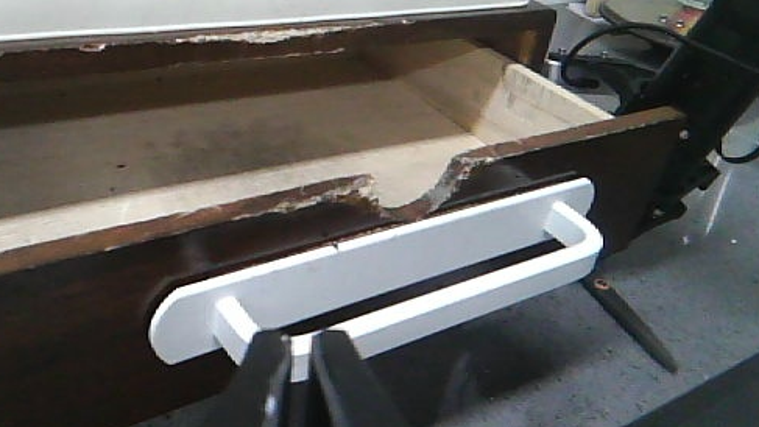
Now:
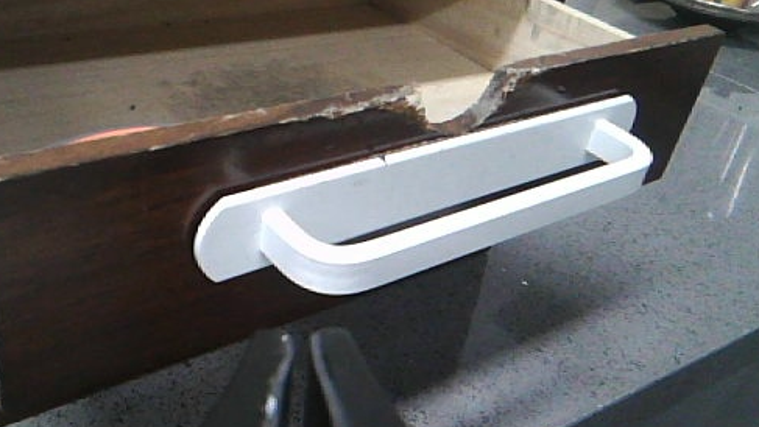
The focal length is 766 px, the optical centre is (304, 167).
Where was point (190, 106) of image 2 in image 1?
[172, 169]
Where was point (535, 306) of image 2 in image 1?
[505, 352]
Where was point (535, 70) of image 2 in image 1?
[489, 160]
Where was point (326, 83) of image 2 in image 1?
[305, 144]
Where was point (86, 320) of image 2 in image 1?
[64, 404]
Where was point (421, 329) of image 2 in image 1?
[394, 377]
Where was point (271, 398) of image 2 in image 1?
on the gripper
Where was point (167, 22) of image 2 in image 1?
[150, 78]
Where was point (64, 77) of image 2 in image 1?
[49, 140]
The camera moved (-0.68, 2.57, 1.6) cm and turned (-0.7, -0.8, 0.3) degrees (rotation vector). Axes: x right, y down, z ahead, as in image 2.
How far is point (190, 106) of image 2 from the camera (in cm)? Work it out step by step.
Match in image 1: (172, 169)
Lens distortion: small
Without the rotation = (172, 169) rotated by (0.7, 0.8, -0.3) degrees = (183, 160)
Shift in y = 160 - 106 = 54 px
Pixels from centre = 160 - 167 = -7 px
Depth = (focal length * move down - pixels from centre * move ahead) / shift = (766 * 2.57 - (-7) * 1.6) / 54 = (1968.62 - (-11.2)) / 54 = 1979.82 / 54 = 36.7 cm
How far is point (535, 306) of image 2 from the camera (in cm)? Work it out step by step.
Match in image 1: (505, 352)
Lens distortion: small
Without the rotation = (505, 352) rotated by (0.7, 0.8, -0.3) degrees = (517, 342)
Shift in y = 342 - 306 = 36 px
Pixels from centre = 342 - 167 = 175 px
Depth = (focal length * move down - pixels from centre * move ahead) / shift = (766 * 2.57 - 175 * 1.6) / 36 = (1968.62 - 280) / 36 = 1688.62 / 36 = 46.9 cm
